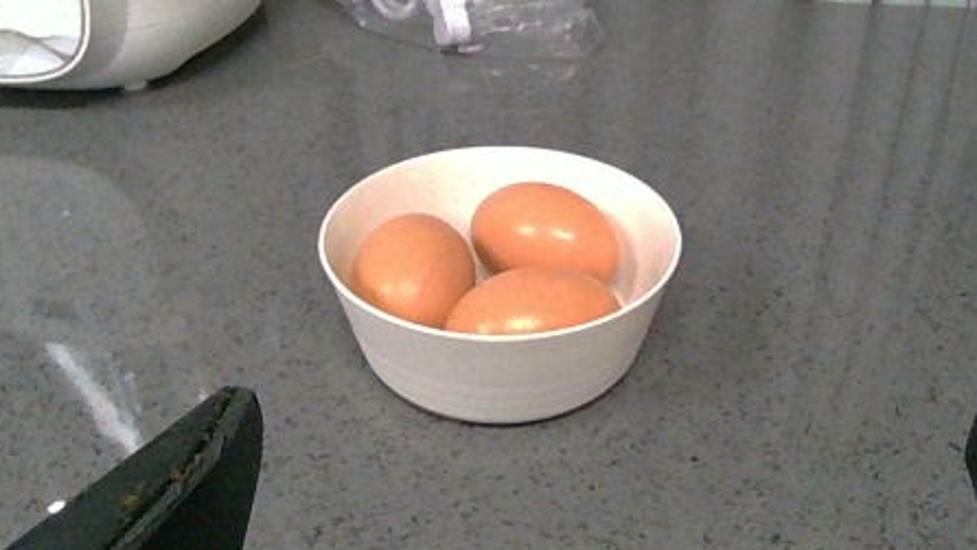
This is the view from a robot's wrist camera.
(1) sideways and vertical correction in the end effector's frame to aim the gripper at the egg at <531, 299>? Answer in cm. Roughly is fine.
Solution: The alignment correction needed for the egg at <531, 299> in gripper coordinates is 1cm left and 8cm down.
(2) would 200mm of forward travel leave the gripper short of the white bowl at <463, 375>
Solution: No
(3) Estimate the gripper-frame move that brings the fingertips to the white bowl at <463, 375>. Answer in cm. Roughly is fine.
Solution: The gripper should go 3cm left, 10cm down and 12cm forward.
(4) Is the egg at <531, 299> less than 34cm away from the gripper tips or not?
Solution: Yes
